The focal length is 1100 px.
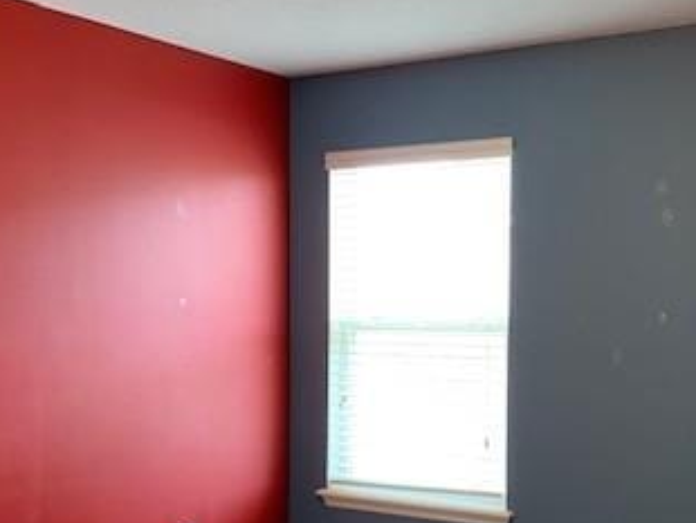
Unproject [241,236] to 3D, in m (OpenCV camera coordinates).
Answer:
(-0.42, -0.09, 4.42)

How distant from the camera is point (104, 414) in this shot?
3.81 metres

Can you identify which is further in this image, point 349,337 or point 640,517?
point 349,337

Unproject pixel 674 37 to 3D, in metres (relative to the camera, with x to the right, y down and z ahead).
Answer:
(1.10, -0.75, 3.72)

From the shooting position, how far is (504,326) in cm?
407

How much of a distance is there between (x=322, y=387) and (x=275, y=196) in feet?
2.65

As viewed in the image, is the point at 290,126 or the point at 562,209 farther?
the point at 290,126

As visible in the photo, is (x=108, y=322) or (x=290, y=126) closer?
(x=108, y=322)

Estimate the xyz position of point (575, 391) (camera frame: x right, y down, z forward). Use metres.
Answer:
(0.82, 0.46, 3.87)

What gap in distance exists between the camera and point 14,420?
351 cm

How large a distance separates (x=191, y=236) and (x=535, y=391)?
55.4 inches

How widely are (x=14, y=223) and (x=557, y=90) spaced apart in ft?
6.27

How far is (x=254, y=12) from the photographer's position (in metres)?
3.66

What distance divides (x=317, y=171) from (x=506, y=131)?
882mm

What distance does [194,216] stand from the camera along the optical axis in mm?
4206

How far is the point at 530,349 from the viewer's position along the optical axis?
398 centimetres

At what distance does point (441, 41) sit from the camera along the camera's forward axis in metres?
4.00

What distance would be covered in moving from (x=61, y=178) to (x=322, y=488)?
65.4 inches

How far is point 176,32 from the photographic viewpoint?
3.95 meters

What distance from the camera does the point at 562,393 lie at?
12.8 ft

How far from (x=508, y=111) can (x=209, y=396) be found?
5.13 ft
